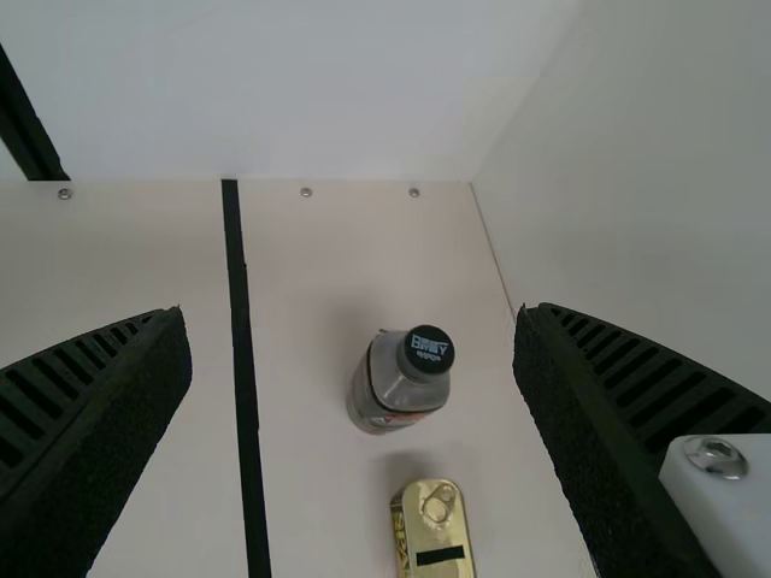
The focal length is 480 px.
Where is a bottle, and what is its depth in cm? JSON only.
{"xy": [400, 384], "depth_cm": 35.0}
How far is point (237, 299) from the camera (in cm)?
49.2
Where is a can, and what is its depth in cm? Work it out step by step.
Pixel: (427, 511)
Endpoints: (394, 533), (466, 526)
Apparent size = sqrt((466 - 394)^2 + (533 - 526)^2) = 72 px
True size ≈ 6.2 cm
Depth = focal length * true size / apparent size = 480 * 6.2 / 72 = 41.3 cm
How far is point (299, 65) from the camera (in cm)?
43.9
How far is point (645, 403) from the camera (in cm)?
7.6
